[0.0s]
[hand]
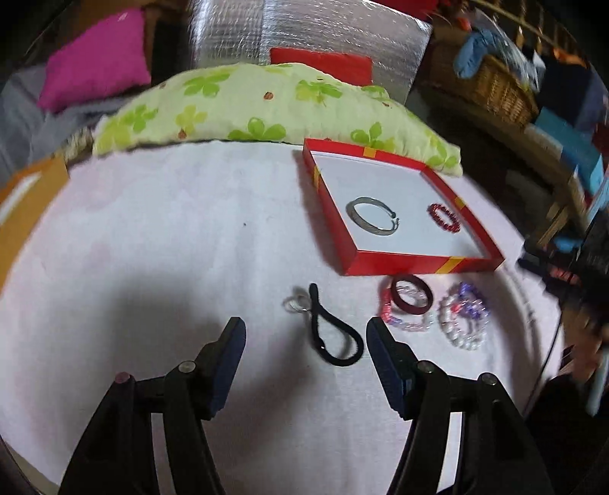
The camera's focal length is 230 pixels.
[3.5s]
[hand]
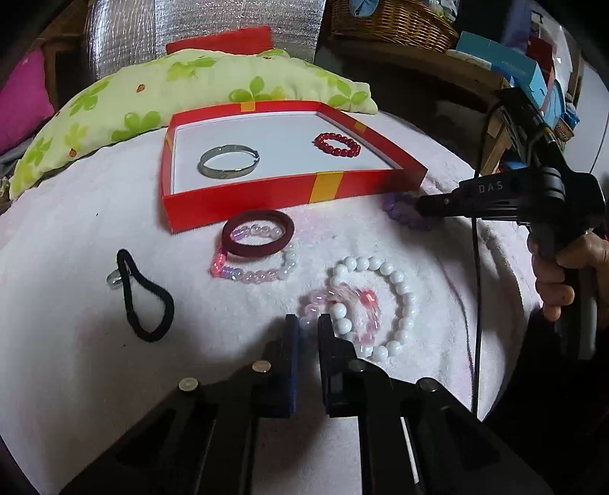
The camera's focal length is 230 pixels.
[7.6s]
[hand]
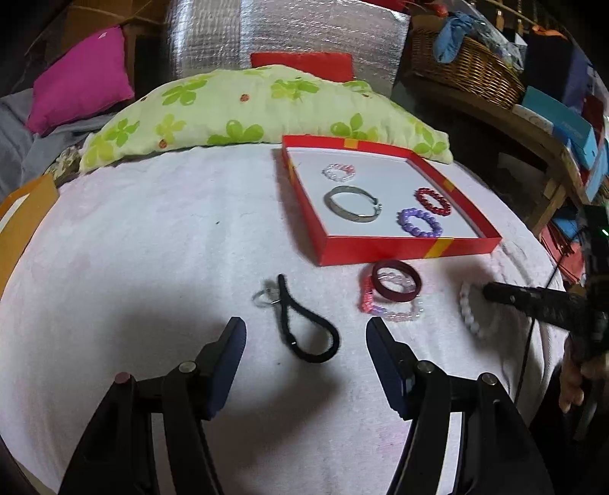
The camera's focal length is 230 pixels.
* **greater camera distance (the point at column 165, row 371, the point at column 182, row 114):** the point at column 182, row 114
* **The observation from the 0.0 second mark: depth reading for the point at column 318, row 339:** 16 centimeters
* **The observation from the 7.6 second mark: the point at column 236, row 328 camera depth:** 12 centimeters
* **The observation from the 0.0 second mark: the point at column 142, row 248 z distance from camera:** 19 centimeters
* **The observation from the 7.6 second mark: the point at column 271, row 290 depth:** 18 centimeters
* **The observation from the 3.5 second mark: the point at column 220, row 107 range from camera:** 30 centimeters
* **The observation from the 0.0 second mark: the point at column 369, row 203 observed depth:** 29 centimeters
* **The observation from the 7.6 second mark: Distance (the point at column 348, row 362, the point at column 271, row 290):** 8 centimeters
